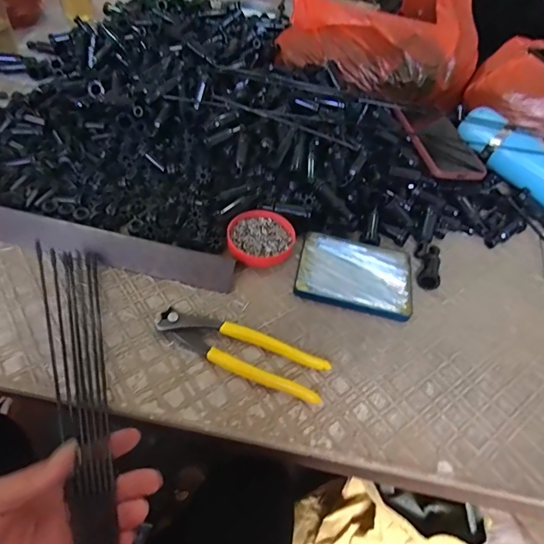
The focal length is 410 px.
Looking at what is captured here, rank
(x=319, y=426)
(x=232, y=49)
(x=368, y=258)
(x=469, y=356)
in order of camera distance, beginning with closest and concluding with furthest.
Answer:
(x=319, y=426) → (x=469, y=356) → (x=368, y=258) → (x=232, y=49)

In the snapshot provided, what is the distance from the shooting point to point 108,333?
0.385m

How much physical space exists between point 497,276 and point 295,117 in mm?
337

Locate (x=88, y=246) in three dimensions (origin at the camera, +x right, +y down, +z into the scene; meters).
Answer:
(-0.198, -0.028, 0.436)

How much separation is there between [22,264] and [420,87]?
58.8 centimetres

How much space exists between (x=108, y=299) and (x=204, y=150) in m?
0.227

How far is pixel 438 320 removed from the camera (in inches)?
17.40

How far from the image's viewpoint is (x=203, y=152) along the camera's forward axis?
519mm

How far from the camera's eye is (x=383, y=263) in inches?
19.19

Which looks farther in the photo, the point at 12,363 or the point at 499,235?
the point at 499,235

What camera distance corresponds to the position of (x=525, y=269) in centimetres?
51.7

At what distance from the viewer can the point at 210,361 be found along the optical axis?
37.5 cm

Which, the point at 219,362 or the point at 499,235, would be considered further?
the point at 499,235

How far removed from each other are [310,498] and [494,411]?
682 mm

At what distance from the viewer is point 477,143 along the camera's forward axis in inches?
23.20

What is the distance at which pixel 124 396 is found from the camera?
0.348 meters

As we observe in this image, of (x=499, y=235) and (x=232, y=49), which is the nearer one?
(x=499, y=235)

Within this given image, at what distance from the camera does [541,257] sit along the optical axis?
532mm

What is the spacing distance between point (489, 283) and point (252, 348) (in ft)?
1.003

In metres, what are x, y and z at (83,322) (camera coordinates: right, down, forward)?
(-0.179, 0.048, 0.387)

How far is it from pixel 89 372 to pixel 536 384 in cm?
42.4

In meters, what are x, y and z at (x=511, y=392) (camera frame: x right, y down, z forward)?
(0.230, 0.116, 0.396)

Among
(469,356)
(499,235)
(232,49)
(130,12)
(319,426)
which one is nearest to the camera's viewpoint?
(319,426)
